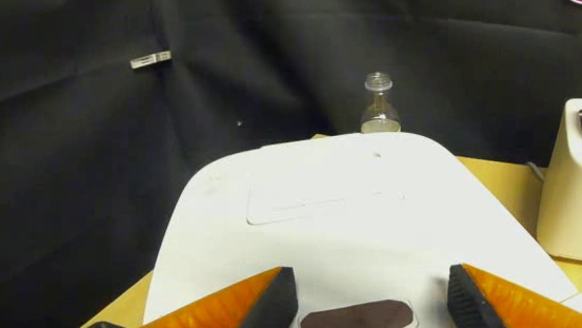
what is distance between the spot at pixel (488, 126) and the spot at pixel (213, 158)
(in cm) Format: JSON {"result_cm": 69}
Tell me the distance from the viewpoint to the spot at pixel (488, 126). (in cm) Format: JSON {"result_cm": 55}
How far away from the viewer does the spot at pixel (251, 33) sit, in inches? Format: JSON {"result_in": 27}
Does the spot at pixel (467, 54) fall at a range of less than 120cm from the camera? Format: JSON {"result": true}
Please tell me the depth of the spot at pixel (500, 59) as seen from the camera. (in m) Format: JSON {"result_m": 0.47}
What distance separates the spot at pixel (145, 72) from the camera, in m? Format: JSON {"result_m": 0.76}
